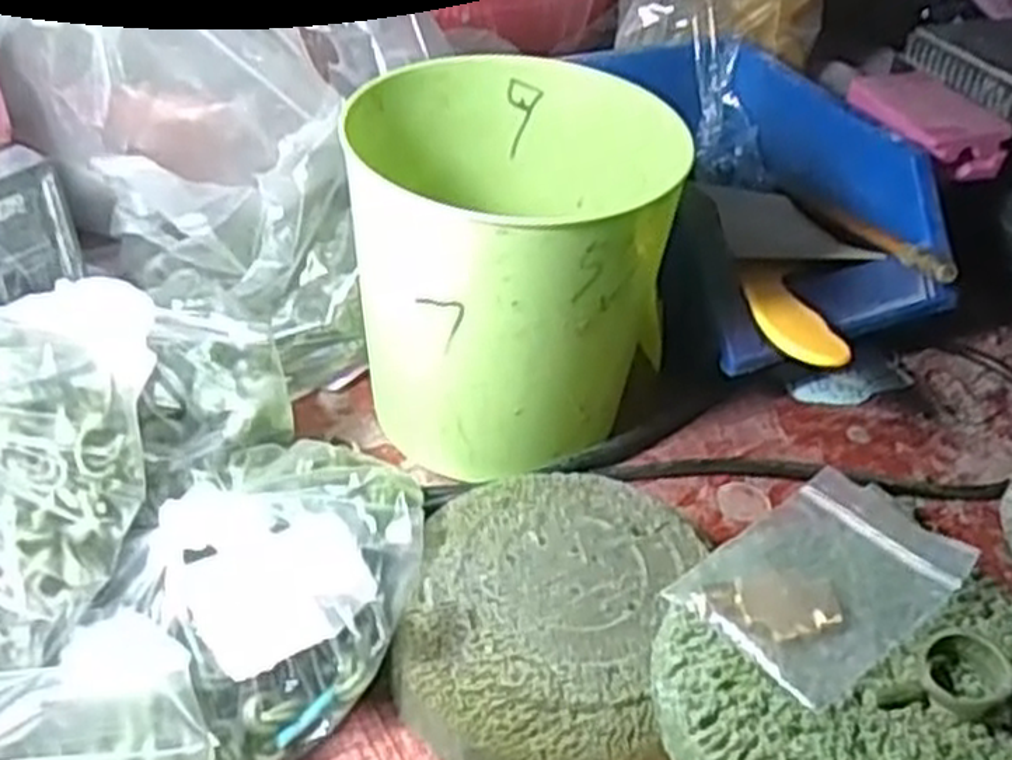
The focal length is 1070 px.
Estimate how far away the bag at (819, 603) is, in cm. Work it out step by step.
Endpoints: (662, 595), (979, 554)
Real span ≈ 8.5 cm
Span in the image = √((979 − 662)² + (595 − 554)²) = 320 px
Depth = focal length × real span / span in the image = 1070 × 8.5 / 320 = 28.4 cm
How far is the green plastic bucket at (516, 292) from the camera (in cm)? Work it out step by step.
Endpoints: (516, 54), (516, 475)
Real span ≈ 15.4 cm
Span in the image = 475 − 54 = 421 px
Depth = focal length × real span / span in the image = 1070 × 15.4 / 421 = 39.1 cm
